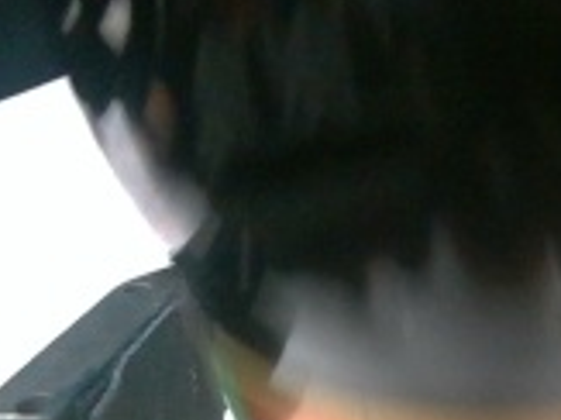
depth at the point at (x=5, y=187) ... 37.0 centimeters
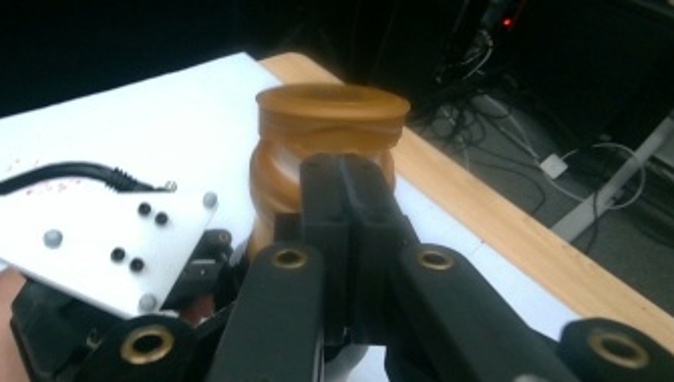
depth at the point at (x=620, y=41) ... 147.4 centimeters
